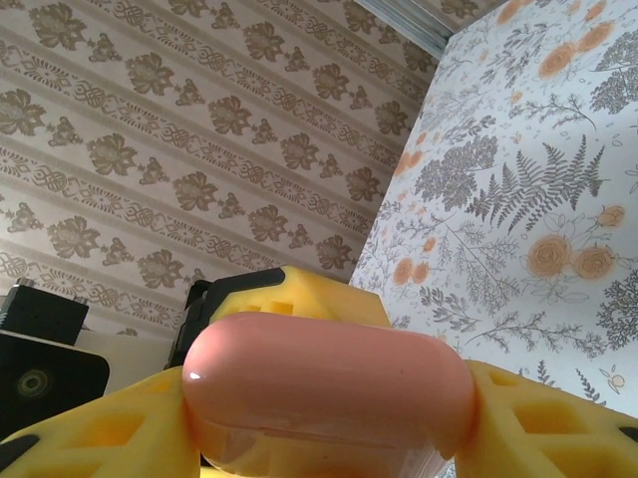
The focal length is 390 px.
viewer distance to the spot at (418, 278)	49.9 cm
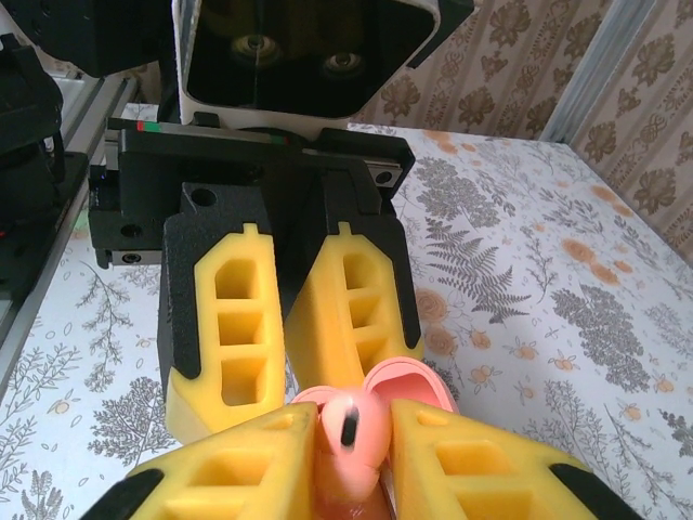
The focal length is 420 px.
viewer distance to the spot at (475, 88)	71.7 cm
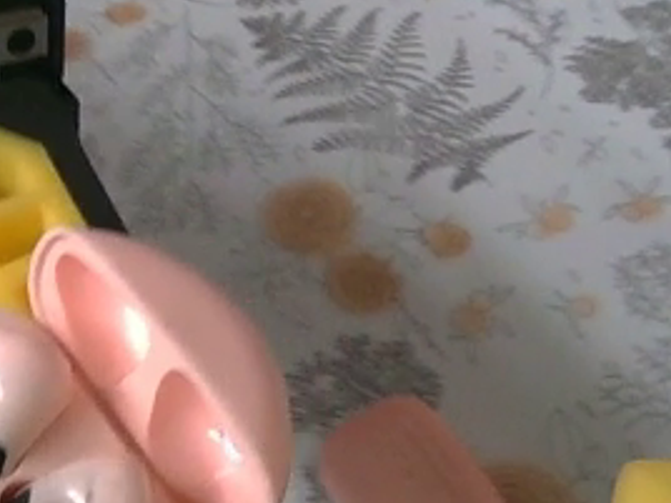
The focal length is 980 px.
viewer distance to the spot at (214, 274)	39.6 cm
